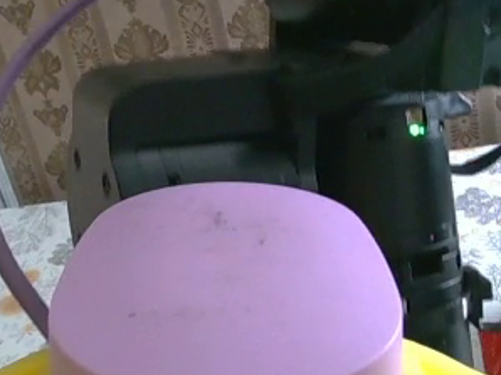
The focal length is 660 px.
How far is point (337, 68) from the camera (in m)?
0.182
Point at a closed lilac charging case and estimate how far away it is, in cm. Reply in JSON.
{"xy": [227, 353], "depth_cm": 6.1}
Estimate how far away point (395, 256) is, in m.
0.201
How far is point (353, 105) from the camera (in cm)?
19.9
